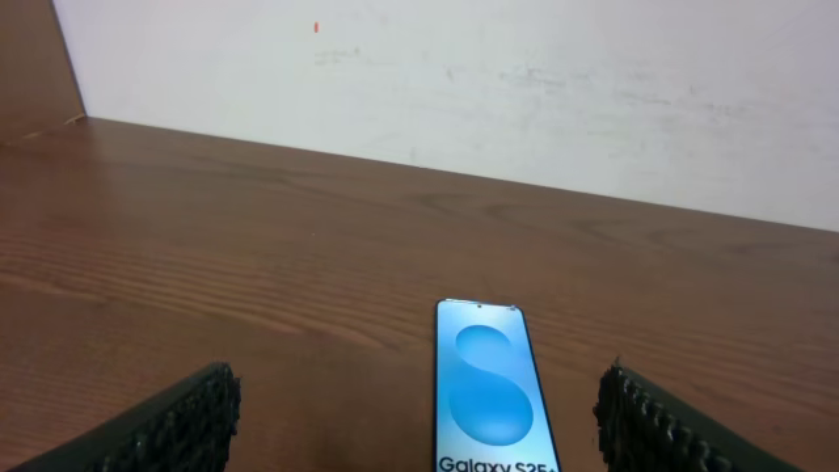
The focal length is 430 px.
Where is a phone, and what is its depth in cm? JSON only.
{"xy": [493, 438], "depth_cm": 25.9}
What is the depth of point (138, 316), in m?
0.320
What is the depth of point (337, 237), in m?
0.441
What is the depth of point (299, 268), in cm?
39.3
